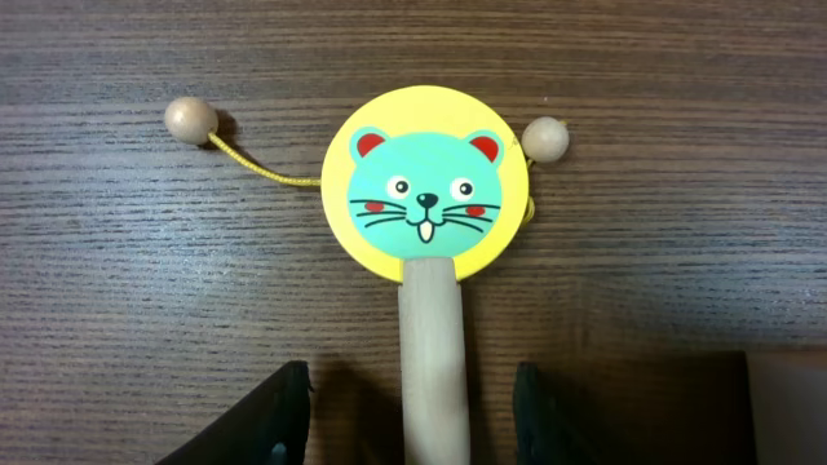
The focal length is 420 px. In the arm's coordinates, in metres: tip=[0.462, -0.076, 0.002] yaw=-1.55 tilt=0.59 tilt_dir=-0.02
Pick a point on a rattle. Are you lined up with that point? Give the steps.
Rattle: at (429, 204)
Where the gripper would land: (410, 381)
Offset right in the picture ≈ 0.004 m
Offset up in the picture ≈ 0.041 m
Picture right, in the arm's axes = (cos(yaw), sin(yaw)) = (cos(-1.55), sin(-1.55)) = (0.021, -1.000)
Picture up, in the arm's axes = (-sin(yaw), cos(yaw)) = (1.000, 0.021)
Move = offset right * picture right + offset up * picture up = 0.004 * (0.021, -1.000) + 0.041 * (1.000, 0.021) = (0.041, -0.003) m
New position = tip + move = (0.462, -0.076) + (0.041, -0.003) = (0.503, -0.079) m
Length of the move = sqrt(0.041^2 + (-0.003)^2) = 0.041 m
Lined up (within 0.02 m)? 0.041 >= 0.02, so no
